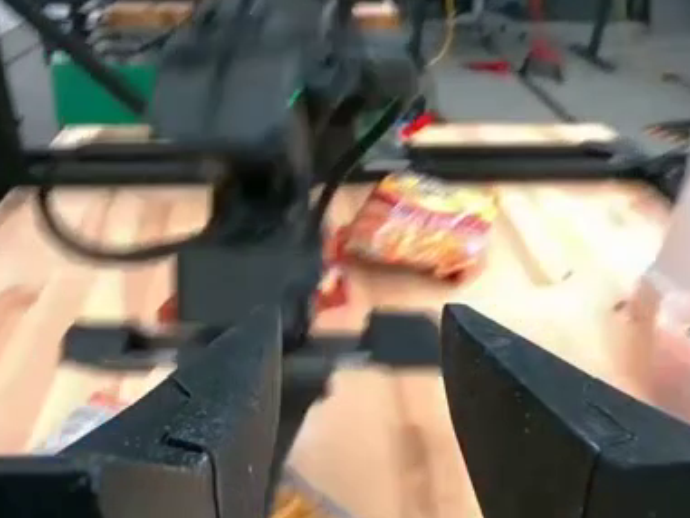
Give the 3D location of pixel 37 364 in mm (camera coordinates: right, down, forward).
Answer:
(-215, 74, 405)

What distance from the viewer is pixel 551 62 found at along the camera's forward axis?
429.8cm

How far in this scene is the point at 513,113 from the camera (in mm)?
3327

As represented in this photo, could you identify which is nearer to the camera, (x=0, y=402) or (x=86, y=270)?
(x=0, y=402)

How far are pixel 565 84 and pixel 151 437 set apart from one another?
422.3 centimetres

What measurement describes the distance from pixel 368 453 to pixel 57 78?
153.6 centimetres

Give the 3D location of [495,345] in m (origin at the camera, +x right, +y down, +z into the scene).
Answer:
(0.022, 0.012, 0.088)

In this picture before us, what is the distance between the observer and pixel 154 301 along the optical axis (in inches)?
18.58

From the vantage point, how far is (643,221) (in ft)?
2.036

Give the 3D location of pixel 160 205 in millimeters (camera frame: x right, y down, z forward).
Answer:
(-194, -56, 610)

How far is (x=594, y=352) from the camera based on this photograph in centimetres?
44.6

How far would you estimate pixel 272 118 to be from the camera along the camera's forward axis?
8.73 inches

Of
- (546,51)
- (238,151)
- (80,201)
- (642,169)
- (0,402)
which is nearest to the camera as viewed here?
(238,151)

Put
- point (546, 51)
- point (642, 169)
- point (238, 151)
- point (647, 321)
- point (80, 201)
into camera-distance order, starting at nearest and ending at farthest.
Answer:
1. point (238, 151)
2. point (647, 321)
3. point (80, 201)
4. point (642, 169)
5. point (546, 51)

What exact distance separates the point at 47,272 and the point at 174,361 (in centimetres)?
27.4

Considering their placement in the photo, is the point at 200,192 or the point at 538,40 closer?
the point at 200,192

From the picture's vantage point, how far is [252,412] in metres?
0.077

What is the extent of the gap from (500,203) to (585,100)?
3302 millimetres

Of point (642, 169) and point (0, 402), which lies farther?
point (642, 169)

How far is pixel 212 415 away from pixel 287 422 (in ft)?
0.705

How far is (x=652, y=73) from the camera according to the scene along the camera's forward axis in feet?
13.582

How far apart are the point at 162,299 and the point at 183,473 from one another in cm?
44.3

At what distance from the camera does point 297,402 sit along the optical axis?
275mm
